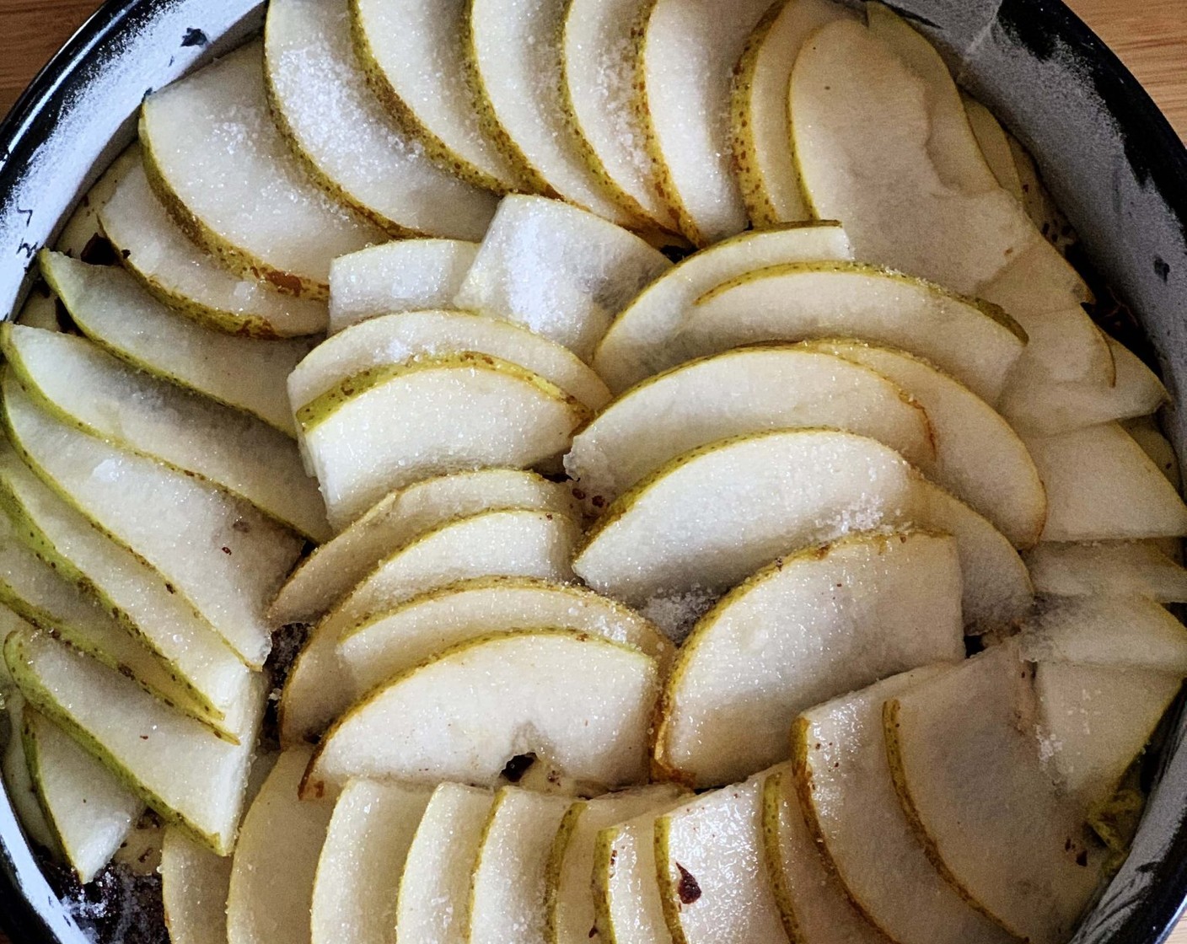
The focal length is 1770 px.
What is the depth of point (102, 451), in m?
0.364
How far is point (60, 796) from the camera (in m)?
0.362
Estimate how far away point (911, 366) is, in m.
0.357
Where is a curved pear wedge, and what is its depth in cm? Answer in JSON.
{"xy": [739, 413], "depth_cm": 35.8}
